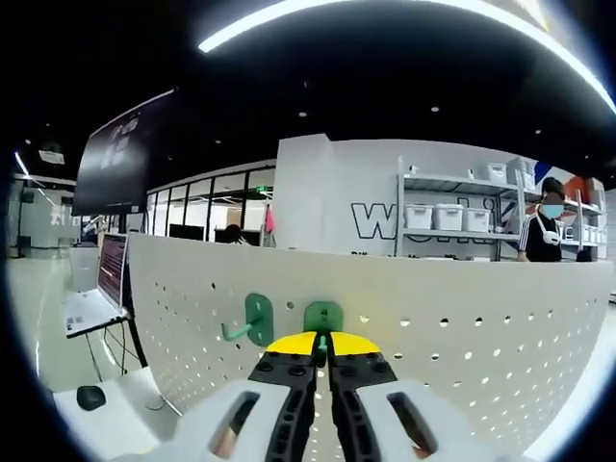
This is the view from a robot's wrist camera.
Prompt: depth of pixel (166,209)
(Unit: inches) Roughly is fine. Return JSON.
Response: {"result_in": 167}

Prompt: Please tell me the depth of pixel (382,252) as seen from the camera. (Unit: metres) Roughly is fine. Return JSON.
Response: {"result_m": 2.47}

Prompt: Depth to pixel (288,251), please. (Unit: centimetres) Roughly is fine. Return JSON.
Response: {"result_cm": 13}

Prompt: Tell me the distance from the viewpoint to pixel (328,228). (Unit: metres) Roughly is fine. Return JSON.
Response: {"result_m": 2.67}

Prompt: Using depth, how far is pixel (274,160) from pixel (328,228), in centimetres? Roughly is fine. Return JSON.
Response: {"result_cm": 170}

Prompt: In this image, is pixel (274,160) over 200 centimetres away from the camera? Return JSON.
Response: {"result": true}

